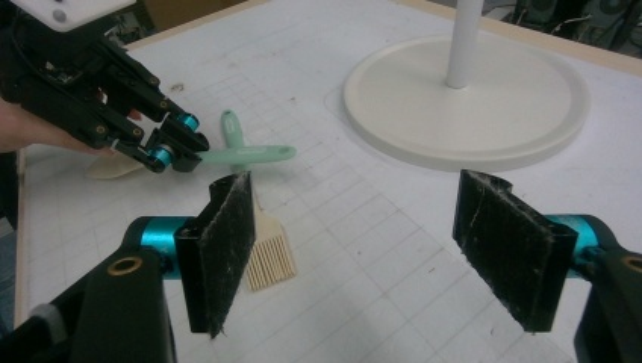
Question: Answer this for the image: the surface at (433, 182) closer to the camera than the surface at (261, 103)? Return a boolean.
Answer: true

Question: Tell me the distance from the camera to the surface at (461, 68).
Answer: ~283 mm

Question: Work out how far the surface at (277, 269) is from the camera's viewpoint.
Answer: ~202 mm

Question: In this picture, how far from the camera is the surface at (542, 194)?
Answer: ~220 mm

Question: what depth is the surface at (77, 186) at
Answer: ~293 mm

